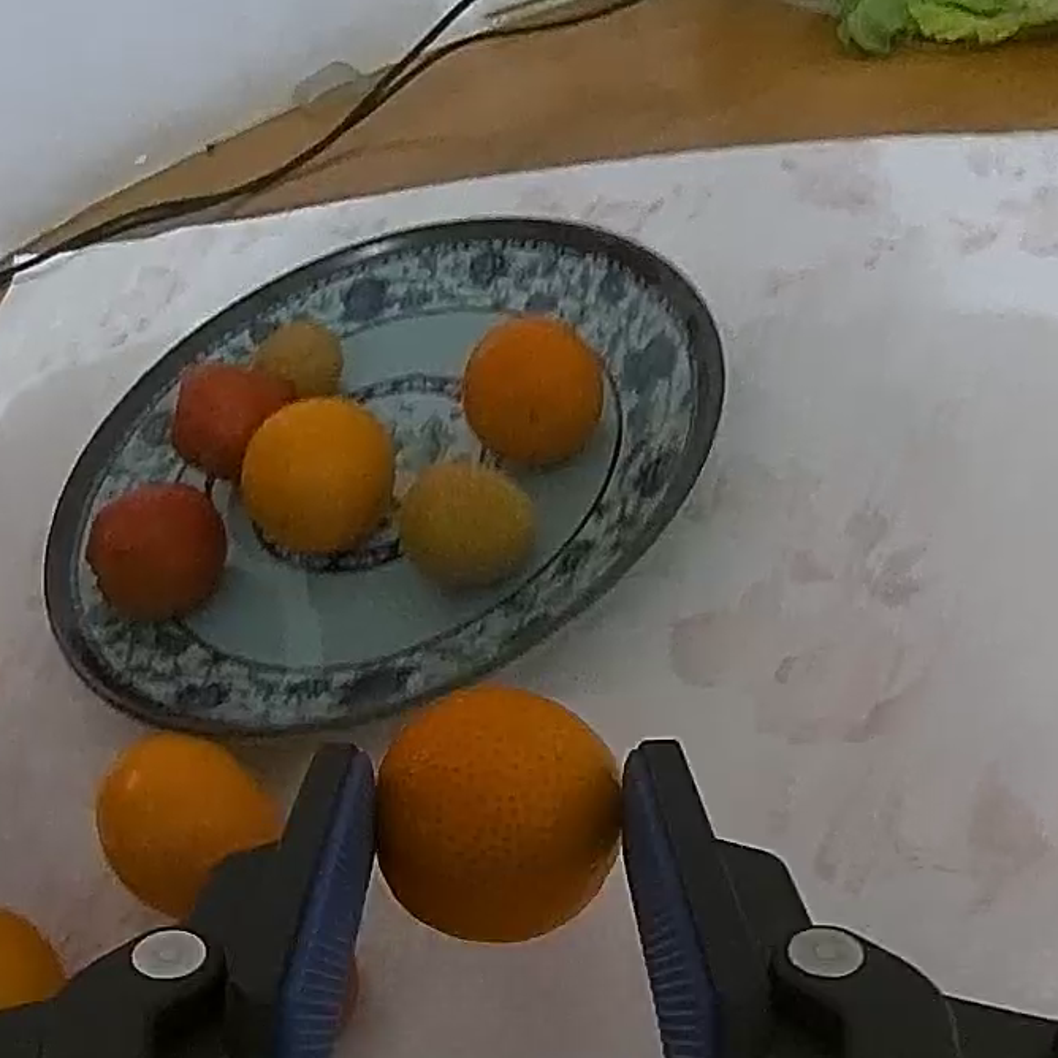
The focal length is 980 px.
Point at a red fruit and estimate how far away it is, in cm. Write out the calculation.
Pixel: (154, 545)
Opposite edges: (130, 493), (189, 612)
Apparent span = √((189 - 130)² + (612 - 493)²) = 133 px
Real span ≈ 3.0 cm
Distance = focal length · real span / apparent span = 980 · 3.0 / 133 = 22.1 cm
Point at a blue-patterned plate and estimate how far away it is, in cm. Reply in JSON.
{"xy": [295, 645], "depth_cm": 20.8}
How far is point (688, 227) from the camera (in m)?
0.286
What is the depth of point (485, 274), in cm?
27.8
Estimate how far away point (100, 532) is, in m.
0.210
